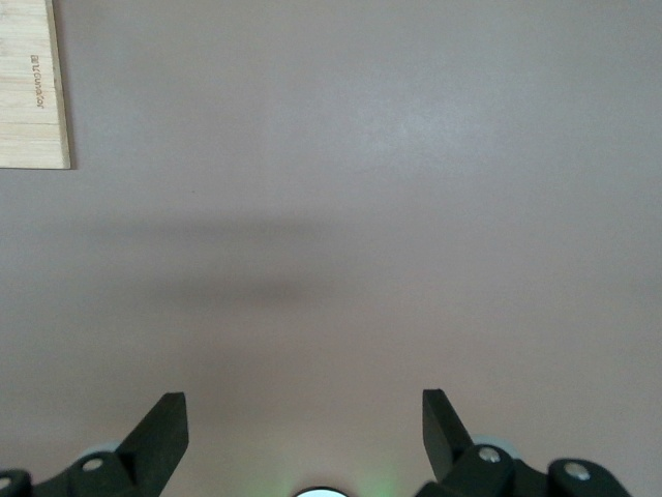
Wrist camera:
**Question:** Can you tell how far pixel column 473, row 49 is from the camera, in centimeters? A rough figure will do.
**Answer:** About 55 cm

**Question:** Is the gap between the camera and pixel column 41, row 172 smaller than 130 cm?
**Answer:** Yes

**Question:** Give the depth of pixel column 274, row 386 relative to the camera. Answer in centimeters. A rough figure will do.
**Answer:** About 67 cm

